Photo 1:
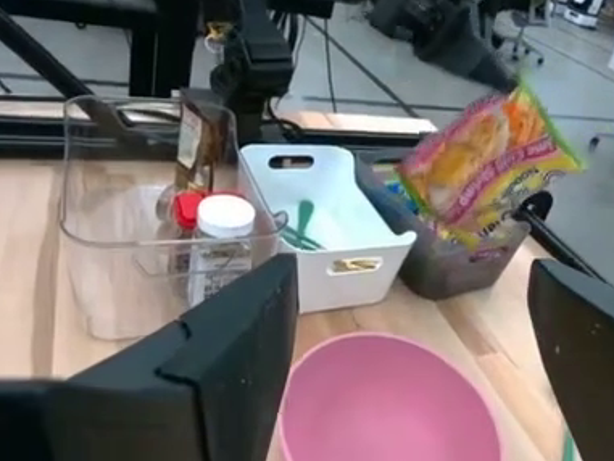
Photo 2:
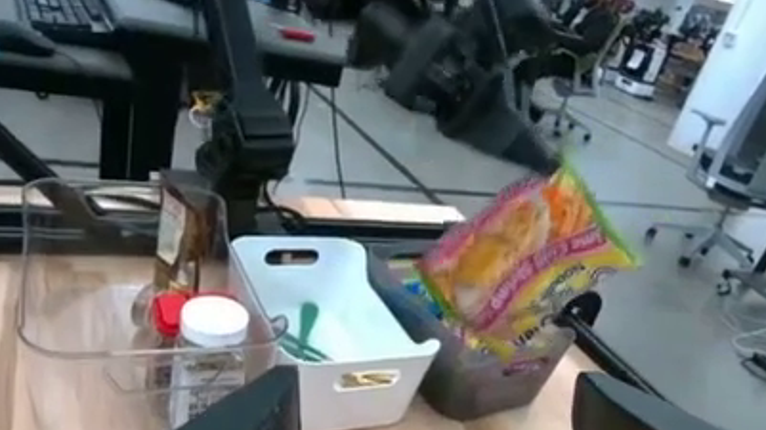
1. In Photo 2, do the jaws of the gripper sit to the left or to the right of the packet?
Left
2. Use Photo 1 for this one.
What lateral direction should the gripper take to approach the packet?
Right
